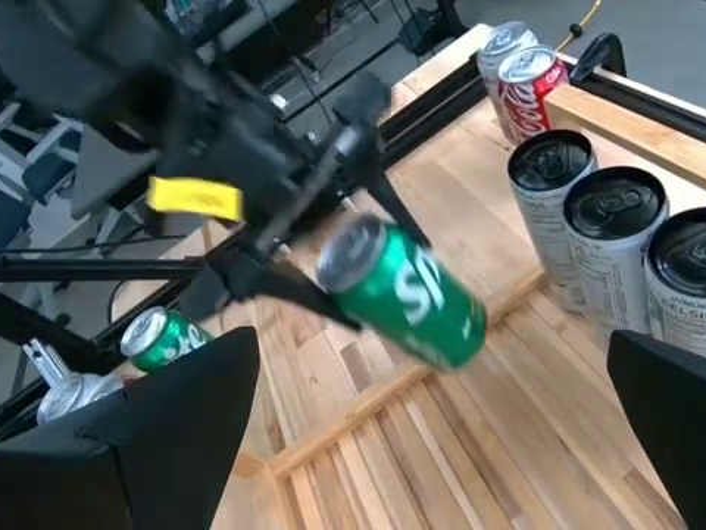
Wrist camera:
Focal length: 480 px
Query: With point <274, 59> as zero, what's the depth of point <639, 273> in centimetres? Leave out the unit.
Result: -68.6
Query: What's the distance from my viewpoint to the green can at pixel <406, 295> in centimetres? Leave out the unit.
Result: 28.4
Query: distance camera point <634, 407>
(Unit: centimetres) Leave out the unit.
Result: 9.1
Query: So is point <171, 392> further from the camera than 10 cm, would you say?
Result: No
